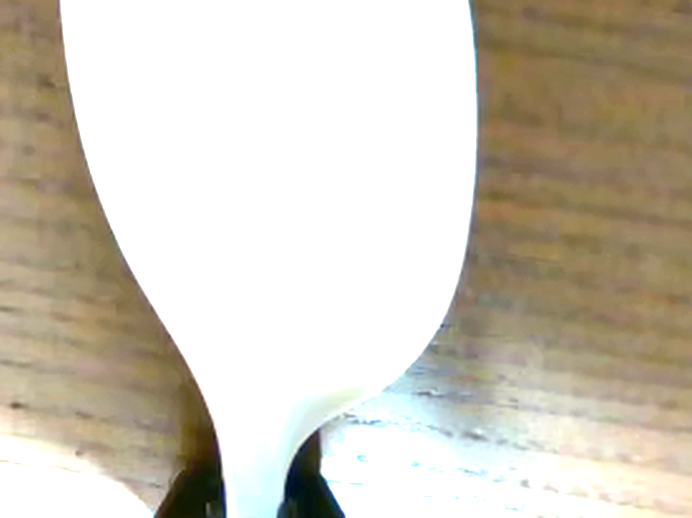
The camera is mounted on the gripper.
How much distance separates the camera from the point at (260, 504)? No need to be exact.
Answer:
approx. 9 cm
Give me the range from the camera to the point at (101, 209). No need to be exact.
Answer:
approx. 8 cm
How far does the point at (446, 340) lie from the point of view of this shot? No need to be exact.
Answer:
approx. 9 cm
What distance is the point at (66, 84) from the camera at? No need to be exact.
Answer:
approx. 7 cm
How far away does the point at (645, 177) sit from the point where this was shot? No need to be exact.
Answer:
approx. 8 cm
